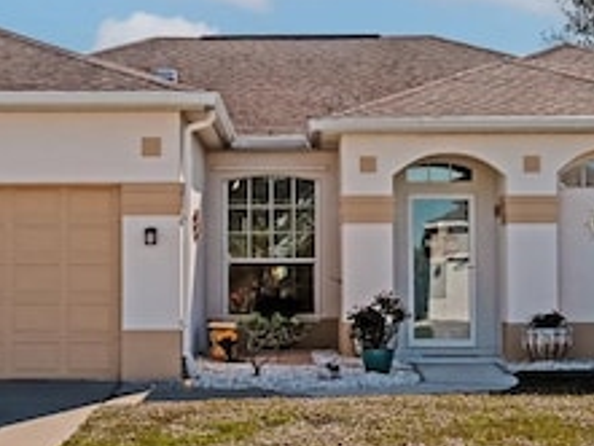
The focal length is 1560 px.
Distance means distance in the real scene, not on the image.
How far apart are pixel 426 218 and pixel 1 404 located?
7.05m

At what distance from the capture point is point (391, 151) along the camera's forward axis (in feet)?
61.0

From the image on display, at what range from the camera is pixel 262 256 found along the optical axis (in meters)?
20.5

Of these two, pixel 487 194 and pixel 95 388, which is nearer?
pixel 95 388

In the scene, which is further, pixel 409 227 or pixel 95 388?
pixel 409 227

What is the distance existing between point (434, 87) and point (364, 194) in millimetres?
2038

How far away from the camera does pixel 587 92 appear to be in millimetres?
19467

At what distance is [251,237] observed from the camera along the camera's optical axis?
20578 mm

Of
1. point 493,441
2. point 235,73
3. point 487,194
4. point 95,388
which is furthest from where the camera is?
point 235,73

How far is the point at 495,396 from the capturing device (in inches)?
581

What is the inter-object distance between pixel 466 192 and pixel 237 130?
11.3 feet

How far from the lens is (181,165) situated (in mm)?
16305

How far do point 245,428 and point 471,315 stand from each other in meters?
7.69

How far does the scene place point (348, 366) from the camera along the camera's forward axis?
1779 cm

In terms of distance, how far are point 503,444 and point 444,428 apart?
878 mm

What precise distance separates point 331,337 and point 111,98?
606 centimetres

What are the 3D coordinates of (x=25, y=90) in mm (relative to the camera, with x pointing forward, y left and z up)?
(15636, 2748, 1345)

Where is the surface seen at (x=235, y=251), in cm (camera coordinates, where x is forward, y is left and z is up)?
(2055, 82, -37)

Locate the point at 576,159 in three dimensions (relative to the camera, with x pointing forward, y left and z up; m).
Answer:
(18.65, -3.33, 0.76)

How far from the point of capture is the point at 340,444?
1147 centimetres

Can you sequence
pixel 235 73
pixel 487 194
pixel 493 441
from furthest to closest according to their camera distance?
pixel 235 73 > pixel 487 194 > pixel 493 441

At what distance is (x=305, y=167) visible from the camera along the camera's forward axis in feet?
67.4
